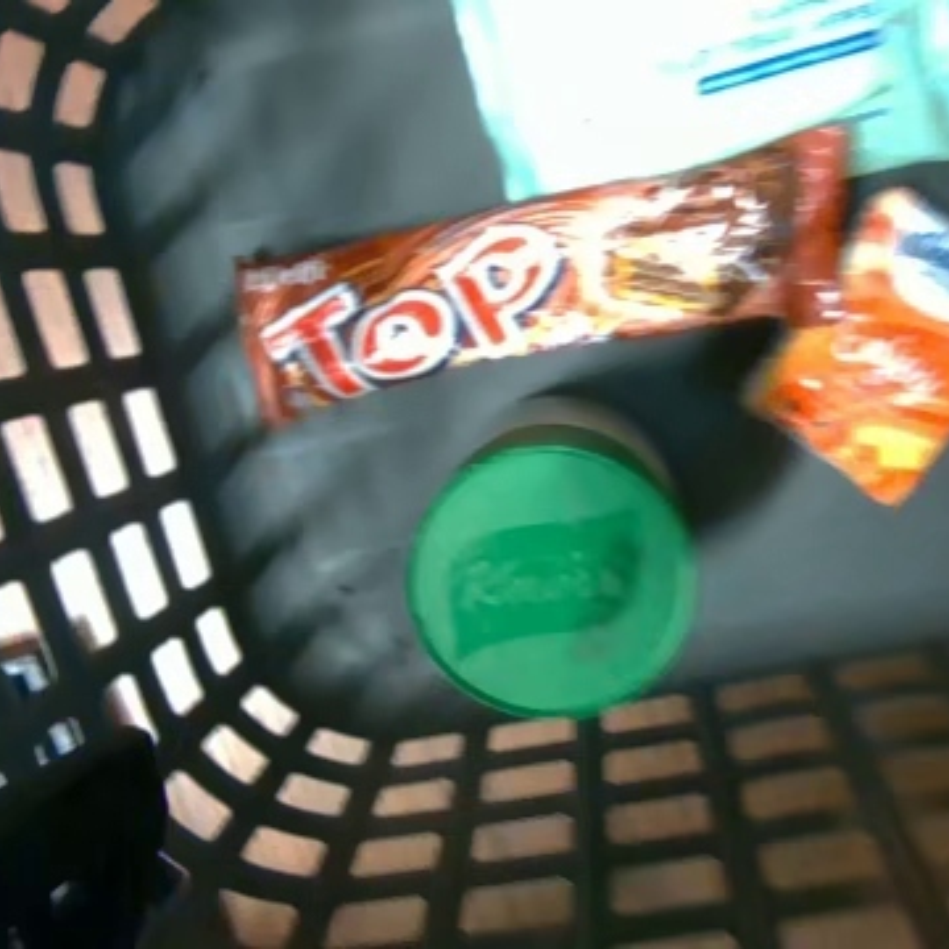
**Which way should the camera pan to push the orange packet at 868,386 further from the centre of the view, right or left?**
left

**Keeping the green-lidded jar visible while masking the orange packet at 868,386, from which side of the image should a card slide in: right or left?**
right

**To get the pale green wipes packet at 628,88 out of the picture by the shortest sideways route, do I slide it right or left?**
right

